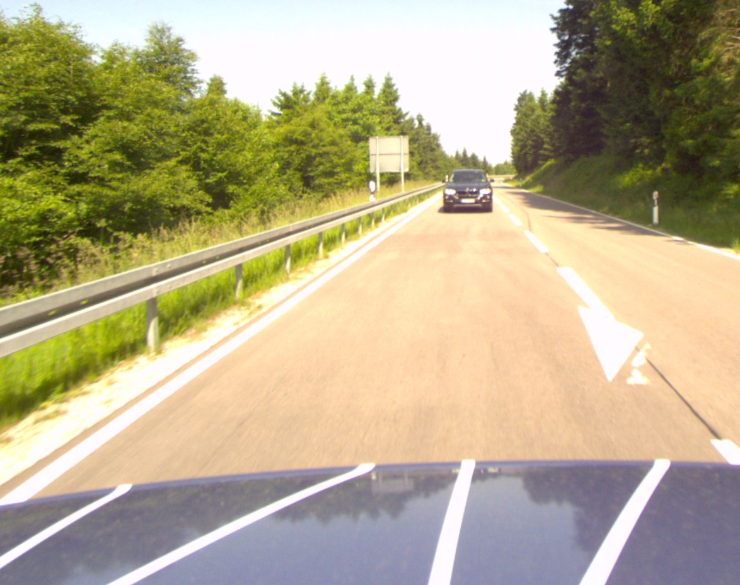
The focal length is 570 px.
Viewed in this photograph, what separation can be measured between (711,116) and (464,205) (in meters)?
9.45

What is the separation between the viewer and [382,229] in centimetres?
1736

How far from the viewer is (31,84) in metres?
12.7

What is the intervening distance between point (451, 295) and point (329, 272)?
303 cm

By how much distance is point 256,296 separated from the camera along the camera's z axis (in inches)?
333

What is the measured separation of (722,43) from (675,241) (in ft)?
22.2

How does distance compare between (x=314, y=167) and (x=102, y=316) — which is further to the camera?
(x=314, y=167)

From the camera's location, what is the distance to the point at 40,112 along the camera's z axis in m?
15.2

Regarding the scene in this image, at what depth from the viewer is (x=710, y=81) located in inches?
676

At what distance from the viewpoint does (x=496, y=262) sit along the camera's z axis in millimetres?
10691

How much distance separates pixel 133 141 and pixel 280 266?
6373 millimetres

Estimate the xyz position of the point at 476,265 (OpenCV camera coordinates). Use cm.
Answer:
(195, -47, 1019)

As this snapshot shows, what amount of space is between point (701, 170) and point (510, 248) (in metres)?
11.0

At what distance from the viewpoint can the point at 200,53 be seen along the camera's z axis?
23456 mm

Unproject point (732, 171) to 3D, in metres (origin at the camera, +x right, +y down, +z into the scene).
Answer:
(10.95, -3.47, 15.39)

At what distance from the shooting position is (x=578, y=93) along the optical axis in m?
44.5

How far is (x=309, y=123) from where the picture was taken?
3480 cm

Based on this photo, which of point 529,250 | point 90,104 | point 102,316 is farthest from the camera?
point 90,104

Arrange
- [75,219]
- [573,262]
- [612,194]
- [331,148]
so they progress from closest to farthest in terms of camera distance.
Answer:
1. [573,262]
2. [75,219]
3. [612,194]
4. [331,148]

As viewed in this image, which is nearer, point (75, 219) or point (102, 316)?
point (102, 316)

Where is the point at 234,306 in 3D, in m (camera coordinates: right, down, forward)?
(-1.60, 0.12, 7.76)

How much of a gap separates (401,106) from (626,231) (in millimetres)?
49312

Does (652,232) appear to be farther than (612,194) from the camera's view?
No
